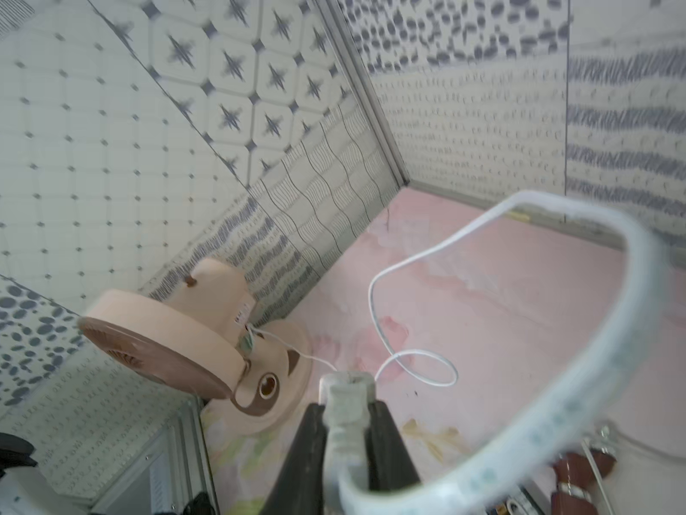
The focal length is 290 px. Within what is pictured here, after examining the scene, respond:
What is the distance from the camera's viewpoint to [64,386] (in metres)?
0.535

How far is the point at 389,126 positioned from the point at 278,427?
65.0cm

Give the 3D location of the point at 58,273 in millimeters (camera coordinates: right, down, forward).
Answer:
(-462, 23, 469)

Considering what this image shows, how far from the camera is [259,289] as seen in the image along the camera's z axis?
68.1cm

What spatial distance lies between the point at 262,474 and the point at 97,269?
431 millimetres

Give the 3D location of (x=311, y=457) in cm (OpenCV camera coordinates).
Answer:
(-0.7, 4.5, 7.0)

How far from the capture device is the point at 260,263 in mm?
660

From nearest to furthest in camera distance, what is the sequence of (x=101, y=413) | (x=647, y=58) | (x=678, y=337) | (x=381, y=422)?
(x=381, y=422) → (x=647, y=58) → (x=678, y=337) → (x=101, y=413)

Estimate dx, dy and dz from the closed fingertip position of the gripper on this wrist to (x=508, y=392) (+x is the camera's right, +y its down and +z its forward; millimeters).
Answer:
(223, 120, 297)

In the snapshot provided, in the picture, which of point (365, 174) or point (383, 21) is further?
point (365, 174)

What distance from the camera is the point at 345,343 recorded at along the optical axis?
1.855 feet

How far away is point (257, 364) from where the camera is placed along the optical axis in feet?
1.981

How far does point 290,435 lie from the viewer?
0.513 m

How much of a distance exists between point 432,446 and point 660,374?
0.902ft

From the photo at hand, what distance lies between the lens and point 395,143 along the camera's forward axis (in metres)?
0.723

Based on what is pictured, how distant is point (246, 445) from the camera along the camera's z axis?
545 mm

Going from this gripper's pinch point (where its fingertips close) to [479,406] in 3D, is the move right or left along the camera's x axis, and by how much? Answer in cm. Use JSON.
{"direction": "right", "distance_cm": 18.7}

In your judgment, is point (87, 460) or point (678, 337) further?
point (87, 460)

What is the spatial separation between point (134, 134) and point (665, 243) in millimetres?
805

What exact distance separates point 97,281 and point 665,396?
0.810m

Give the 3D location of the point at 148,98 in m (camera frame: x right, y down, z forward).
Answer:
(-0.307, -0.235, 0.451)

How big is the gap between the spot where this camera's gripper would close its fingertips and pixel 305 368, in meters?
0.489

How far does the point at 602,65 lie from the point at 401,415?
1.586 ft

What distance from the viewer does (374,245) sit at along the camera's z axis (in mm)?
685

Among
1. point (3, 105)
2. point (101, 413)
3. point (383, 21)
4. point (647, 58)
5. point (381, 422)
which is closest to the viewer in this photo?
point (381, 422)

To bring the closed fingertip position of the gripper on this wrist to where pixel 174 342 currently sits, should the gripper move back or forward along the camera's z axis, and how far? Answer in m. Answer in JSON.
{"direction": "forward", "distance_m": 0.262}

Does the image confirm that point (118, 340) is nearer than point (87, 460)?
Yes
